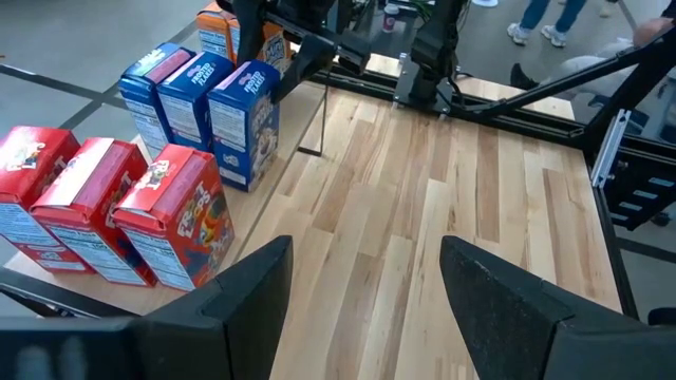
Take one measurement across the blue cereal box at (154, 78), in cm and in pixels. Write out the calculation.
Real span ≈ 9.9 cm
Edges: (140, 136), (163, 43)
Span in the image = sqrt((163 - 140)^2 + (136 - 43)^2) = 96 px
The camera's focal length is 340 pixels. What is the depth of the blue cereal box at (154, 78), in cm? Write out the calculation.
Distance from the camera = focal length * real span / span in the image = 340 * 9.9 / 96 = 35.1 cm
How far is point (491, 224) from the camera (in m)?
0.590
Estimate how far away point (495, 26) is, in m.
2.955
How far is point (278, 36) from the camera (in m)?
0.434
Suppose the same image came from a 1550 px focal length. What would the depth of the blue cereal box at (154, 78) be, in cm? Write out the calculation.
Distance from the camera = focal length * real span / span in the image = 1550 * 9.9 / 96 = 159.8 cm
